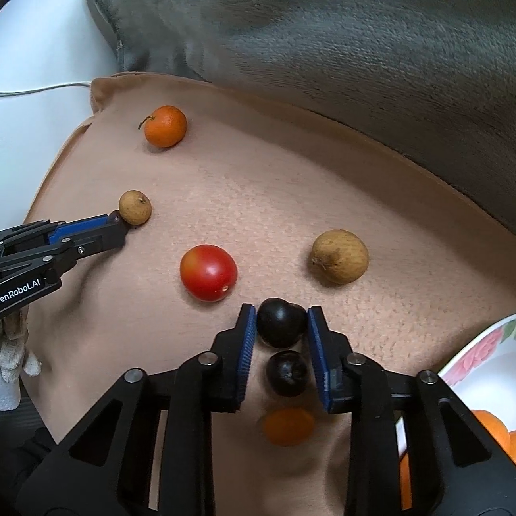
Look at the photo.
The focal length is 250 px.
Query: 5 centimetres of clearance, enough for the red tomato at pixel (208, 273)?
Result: yes
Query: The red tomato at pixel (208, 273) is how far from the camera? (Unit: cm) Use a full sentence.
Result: In camera coordinates, the red tomato at pixel (208, 273) has a depth of 12.1 centimetres.
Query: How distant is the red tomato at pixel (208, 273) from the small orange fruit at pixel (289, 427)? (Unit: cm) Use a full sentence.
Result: The 3D distance between the small orange fruit at pixel (289, 427) and the red tomato at pixel (208, 273) comes to 9.1 centimetres.
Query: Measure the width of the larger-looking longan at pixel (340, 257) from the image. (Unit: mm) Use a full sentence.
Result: In reality, the larger-looking longan at pixel (340, 257) is 31 millimetres wide.
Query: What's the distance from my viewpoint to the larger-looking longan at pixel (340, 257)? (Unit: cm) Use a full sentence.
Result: The distance between the lens and the larger-looking longan at pixel (340, 257) is 11.3 centimetres.
